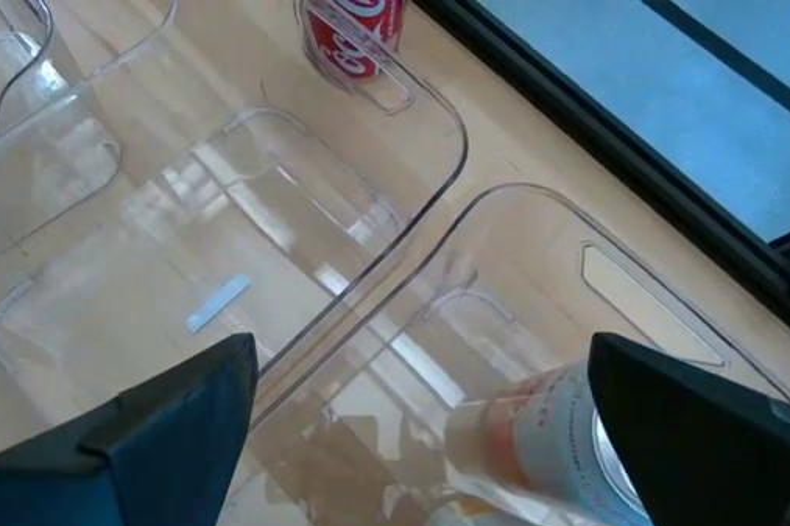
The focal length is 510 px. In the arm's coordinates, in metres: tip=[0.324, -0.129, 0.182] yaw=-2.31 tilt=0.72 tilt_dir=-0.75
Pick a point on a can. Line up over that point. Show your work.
Can: at (527, 438)
Where the gripper would land: (395, 433)
Offset right in the image ≈ 0.056 m
Offset up in the image ≈ -0.006 m
Image right, in the arm's axes = (cos(yaw), sin(yaw)) = (cos(-2.31), sin(-2.31)) = (-0.674, -0.739)
Image up, in the arm's axes = (-sin(yaw), cos(yaw)) = (0.739, -0.674)
Move = offset right × image right + offset up × image up = 0.056 × (-0.674, -0.739) + (-0.006) × (0.739, -0.674) = (-0.042, -0.037) m
Goal = tip + move = (0.324, -0.129) + (-0.042, -0.037) = (0.282, -0.166) m
Length of the move = √((-0.042)² + (-0.037)²) = 0.056 m
Lined up before moving (within 0.02 m)? 0.056 ≥ 0.02, so no
